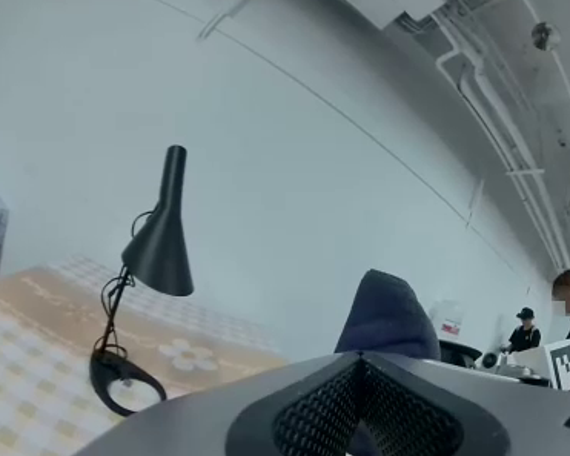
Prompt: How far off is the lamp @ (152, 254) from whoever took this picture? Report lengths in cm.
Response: 41.6 cm.

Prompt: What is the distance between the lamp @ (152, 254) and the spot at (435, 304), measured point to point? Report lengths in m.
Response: 2.119 m.

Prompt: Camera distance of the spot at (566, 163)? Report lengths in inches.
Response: 65.4 in.

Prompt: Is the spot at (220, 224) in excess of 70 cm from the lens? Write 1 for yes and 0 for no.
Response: 1

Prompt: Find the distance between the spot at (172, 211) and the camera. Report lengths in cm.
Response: 46.0 cm.

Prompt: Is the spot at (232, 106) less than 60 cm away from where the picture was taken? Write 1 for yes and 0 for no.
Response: 0

